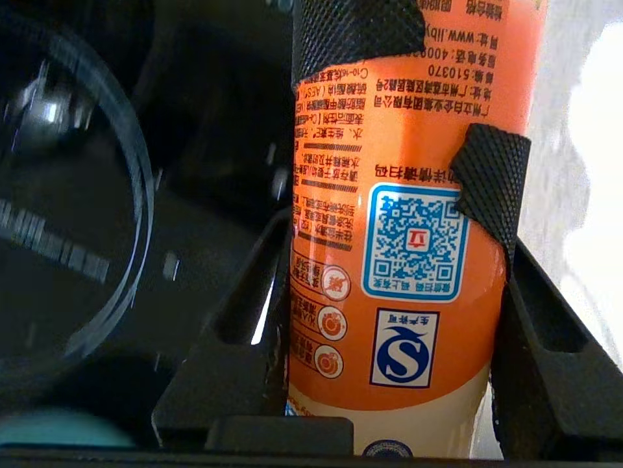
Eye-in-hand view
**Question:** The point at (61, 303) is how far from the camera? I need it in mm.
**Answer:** About 221 mm from the camera.

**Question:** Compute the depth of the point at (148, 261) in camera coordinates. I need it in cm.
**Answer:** 21.3 cm.

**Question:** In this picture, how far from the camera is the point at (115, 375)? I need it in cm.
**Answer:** Looks like 22.4 cm.

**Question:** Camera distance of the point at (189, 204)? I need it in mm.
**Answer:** 206 mm from the camera.

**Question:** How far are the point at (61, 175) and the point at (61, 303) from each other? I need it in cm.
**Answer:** I'd say 6.4 cm.

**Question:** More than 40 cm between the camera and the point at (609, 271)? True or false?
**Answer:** False

